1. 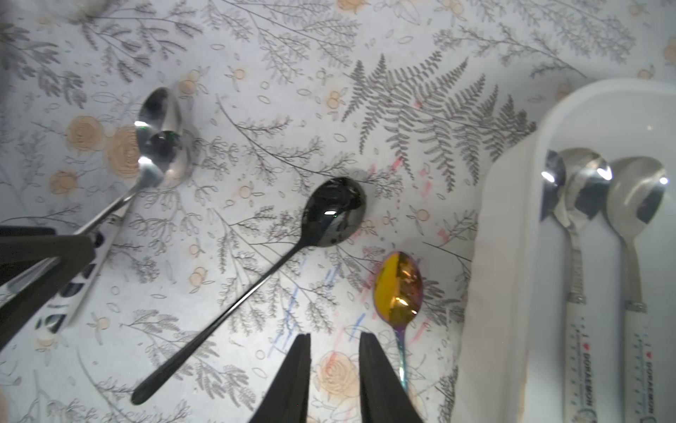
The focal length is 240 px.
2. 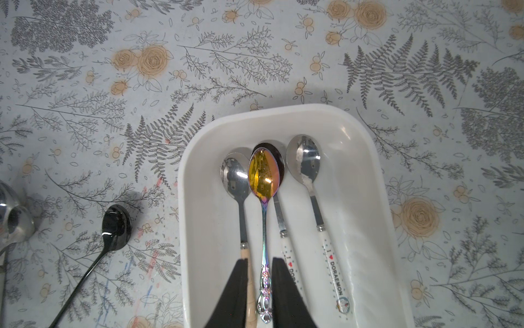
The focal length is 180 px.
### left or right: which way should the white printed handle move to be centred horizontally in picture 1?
left

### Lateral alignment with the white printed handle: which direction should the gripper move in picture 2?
right

